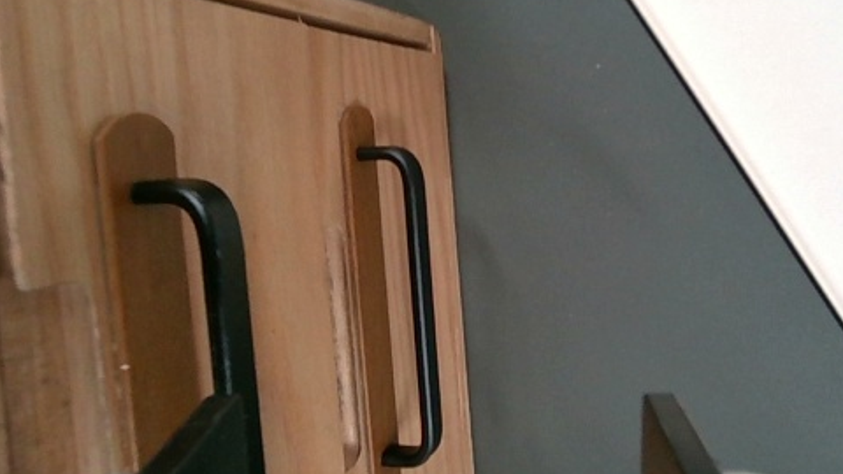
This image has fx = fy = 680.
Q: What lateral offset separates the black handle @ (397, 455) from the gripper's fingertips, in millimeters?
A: Left by 34 mm
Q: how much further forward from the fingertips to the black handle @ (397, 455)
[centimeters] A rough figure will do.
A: Approximately 18 cm
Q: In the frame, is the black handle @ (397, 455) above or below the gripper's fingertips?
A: Below
